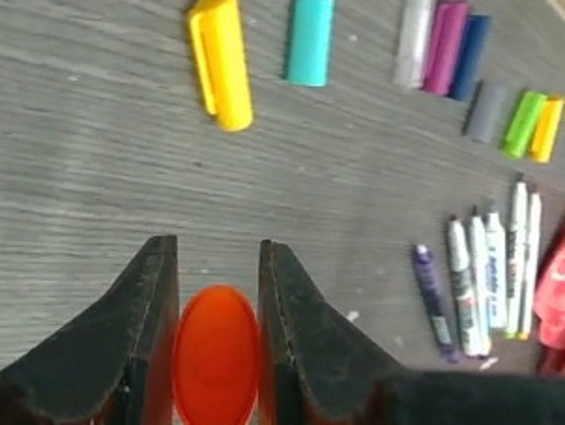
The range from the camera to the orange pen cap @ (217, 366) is 121 millimetres.
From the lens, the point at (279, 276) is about 119 millimetres away.
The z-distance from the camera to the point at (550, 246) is 581 millimetres.
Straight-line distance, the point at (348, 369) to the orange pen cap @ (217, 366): 41 millimetres.
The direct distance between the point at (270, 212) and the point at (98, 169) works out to 85 millimetres.
